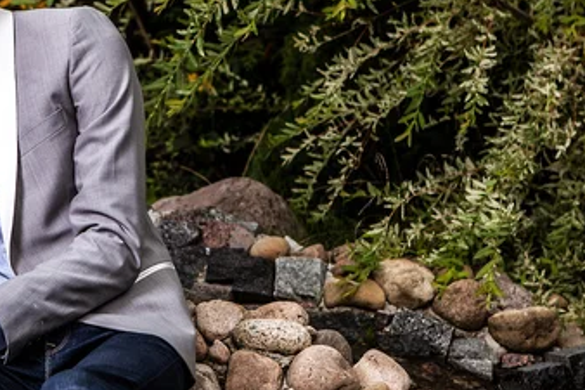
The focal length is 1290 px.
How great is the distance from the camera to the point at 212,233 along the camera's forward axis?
439cm

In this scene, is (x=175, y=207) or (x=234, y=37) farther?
(x=175, y=207)

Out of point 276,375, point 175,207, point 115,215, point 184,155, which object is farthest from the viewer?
point 184,155

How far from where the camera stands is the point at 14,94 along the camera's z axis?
106 inches

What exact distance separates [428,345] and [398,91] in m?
0.84

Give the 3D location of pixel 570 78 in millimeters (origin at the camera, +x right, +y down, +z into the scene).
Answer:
(893, -373, 4173)

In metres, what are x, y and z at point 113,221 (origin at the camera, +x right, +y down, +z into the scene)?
(-0.36, 0.05, 2.59)

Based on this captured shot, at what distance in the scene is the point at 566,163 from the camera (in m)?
4.26

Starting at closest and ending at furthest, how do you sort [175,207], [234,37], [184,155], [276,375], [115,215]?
1. [115,215]
2. [276,375]
3. [234,37]
4. [175,207]
5. [184,155]

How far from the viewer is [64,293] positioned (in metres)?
2.53

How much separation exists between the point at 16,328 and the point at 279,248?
1.82 m

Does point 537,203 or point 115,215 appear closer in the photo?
point 115,215

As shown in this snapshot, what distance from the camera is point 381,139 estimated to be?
5007 millimetres

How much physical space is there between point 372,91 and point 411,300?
1.13 metres

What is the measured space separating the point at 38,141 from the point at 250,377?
0.89 meters

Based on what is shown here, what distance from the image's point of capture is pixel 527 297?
420 cm

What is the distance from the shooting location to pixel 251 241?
4.35m

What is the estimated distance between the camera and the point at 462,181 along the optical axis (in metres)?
4.38

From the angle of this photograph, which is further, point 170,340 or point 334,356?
point 334,356

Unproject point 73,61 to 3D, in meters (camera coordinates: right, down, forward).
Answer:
(-0.46, -0.28, 2.71)

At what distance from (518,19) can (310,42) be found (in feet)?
2.75

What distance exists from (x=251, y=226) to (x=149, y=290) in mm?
1811

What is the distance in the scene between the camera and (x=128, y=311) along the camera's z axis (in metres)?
2.63
